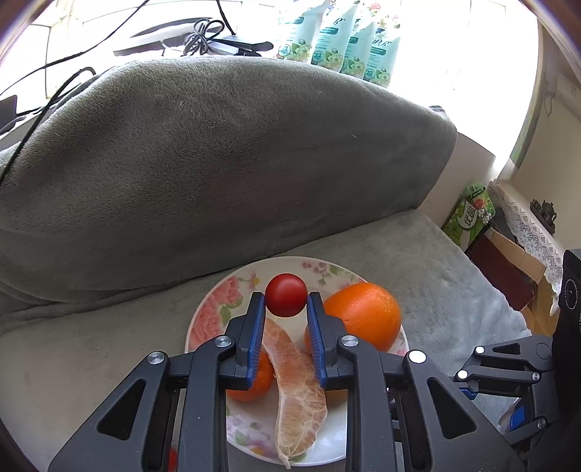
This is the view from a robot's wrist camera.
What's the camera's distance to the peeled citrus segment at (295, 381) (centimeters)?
approx. 12.7 cm
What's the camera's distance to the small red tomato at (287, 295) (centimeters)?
approx. 11.3 cm
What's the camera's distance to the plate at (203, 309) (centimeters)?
approx. 15.8 cm
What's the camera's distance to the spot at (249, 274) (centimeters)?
approx. 19.2 cm
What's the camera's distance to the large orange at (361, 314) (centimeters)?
approx. 13.5 cm
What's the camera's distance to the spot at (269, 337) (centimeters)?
approx. 15.2 cm
